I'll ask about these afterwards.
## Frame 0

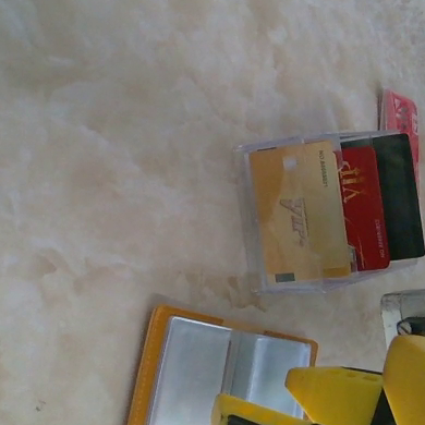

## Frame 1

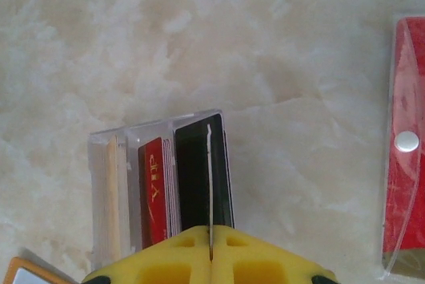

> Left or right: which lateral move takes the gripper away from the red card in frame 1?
left
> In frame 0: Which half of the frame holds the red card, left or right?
right
